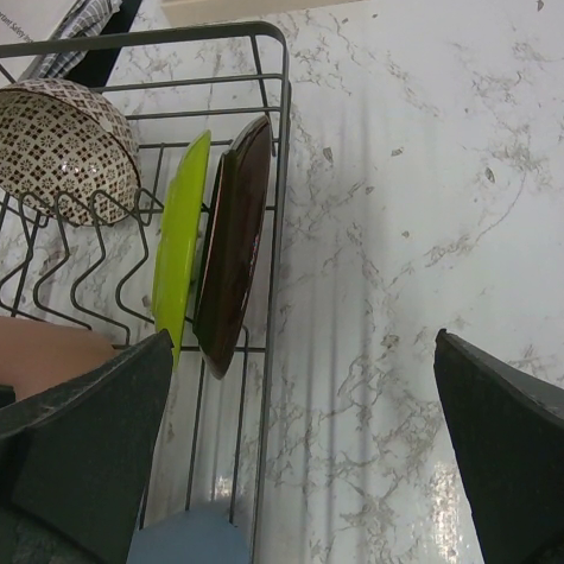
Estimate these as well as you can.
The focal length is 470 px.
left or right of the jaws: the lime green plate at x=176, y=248 Pretty sure it's left.
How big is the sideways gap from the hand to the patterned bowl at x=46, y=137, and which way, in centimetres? Something like 20.0 centimetres to the left.
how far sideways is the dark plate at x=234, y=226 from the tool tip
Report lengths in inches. 1.3 inches to the left.
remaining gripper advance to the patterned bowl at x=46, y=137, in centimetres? Close to 23.8 centimetres.
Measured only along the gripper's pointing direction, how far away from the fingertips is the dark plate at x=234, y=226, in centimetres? 8.3 centimetres from the fingertips.
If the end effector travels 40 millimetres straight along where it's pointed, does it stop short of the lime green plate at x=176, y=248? Yep
